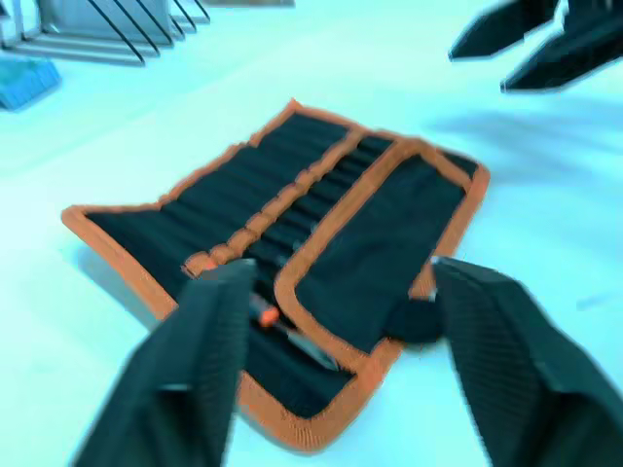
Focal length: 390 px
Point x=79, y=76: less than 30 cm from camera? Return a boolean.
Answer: false
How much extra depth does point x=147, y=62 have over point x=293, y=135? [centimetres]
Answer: 11.8 cm
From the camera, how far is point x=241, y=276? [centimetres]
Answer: 8.6 cm
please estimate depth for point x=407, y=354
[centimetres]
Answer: 15.9 cm
